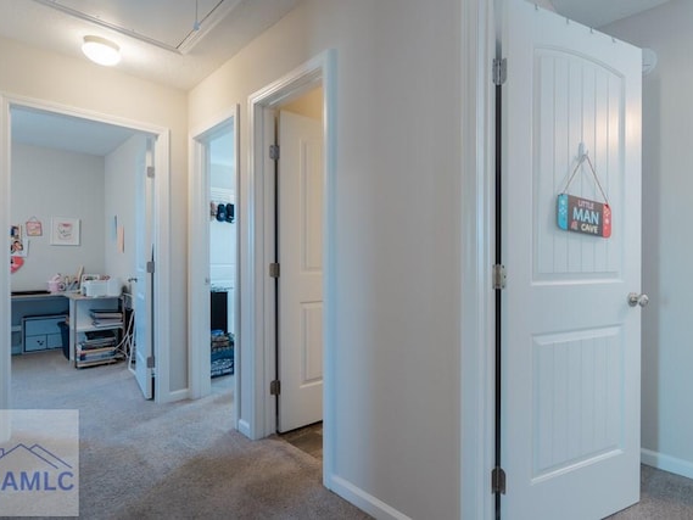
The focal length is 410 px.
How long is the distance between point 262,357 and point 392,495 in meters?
1.14

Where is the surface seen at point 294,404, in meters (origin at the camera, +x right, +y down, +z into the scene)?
(-0.33, 0.91, 2.62)

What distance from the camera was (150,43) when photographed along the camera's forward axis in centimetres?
251

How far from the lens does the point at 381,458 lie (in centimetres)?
174

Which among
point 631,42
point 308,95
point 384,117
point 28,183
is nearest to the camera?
point 384,117

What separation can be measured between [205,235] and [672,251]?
303cm

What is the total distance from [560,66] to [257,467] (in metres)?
2.31

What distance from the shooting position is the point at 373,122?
5.84 feet

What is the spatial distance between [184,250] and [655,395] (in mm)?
3173

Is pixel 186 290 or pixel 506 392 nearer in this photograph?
pixel 506 392

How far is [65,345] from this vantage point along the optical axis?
475 centimetres

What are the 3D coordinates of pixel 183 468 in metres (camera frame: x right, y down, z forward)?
(-0.84, 1.08, 2.17)

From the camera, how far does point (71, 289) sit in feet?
16.6

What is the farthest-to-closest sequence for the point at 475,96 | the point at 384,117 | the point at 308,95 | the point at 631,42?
1. the point at 308,95
2. the point at 631,42
3. the point at 384,117
4. the point at 475,96

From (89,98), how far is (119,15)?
77 cm

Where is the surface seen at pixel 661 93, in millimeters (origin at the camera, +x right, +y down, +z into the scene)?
(1609, -850, 2068)

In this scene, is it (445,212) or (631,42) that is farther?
(631,42)

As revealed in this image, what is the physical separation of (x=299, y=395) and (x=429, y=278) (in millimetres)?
1483

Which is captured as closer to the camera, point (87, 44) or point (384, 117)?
point (384, 117)

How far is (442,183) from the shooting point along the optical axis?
1.51m

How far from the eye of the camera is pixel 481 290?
4.60ft

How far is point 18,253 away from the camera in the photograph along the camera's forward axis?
16.2 ft

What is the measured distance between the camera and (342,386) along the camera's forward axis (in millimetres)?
1940
